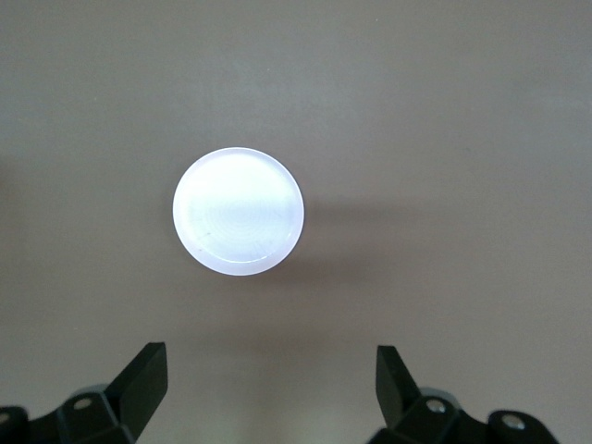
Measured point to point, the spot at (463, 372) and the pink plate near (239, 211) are 0.453 m apart.
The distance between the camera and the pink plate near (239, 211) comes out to 0.524 m.
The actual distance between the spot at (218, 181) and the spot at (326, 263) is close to 0.201 m.
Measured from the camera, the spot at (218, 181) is 0.514 m away.
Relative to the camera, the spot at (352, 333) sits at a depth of 0.571 m.
